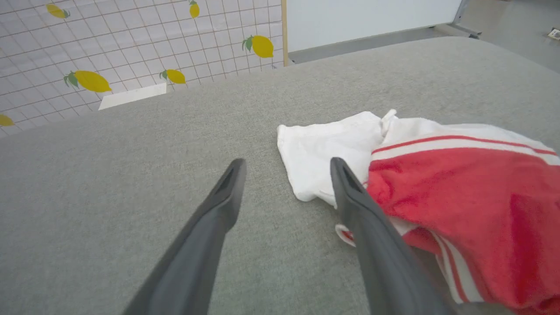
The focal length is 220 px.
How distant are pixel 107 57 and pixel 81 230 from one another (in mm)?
713

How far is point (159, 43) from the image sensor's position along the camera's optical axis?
681 millimetres

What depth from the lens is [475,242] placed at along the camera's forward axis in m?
0.099

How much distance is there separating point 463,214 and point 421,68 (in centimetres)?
30.3

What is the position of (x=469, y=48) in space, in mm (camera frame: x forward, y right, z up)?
(390, 362, 193)

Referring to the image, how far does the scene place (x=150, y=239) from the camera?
6.34 inches

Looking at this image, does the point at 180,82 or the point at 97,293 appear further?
the point at 180,82

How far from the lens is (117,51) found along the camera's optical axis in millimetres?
653

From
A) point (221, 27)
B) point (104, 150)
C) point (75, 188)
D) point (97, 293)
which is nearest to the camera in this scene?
point (97, 293)

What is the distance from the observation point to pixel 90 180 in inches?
7.97

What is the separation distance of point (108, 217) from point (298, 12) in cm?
104.8

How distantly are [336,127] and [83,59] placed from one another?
0.820 meters

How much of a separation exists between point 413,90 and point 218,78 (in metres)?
0.713

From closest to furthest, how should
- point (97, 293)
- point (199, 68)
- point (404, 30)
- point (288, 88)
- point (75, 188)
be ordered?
point (97, 293) < point (75, 188) < point (288, 88) < point (199, 68) < point (404, 30)

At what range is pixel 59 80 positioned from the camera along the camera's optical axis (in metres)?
0.645

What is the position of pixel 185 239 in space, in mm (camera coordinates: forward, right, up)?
(66, -29, -28)

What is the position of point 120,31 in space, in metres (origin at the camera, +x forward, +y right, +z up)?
(0.620, -0.476, 0.356)

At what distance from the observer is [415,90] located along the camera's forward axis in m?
0.282

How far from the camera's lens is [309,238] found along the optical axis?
6.22 inches

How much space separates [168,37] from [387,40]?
115.3cm

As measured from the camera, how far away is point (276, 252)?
0.501 ft

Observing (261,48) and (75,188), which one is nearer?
(75,188)
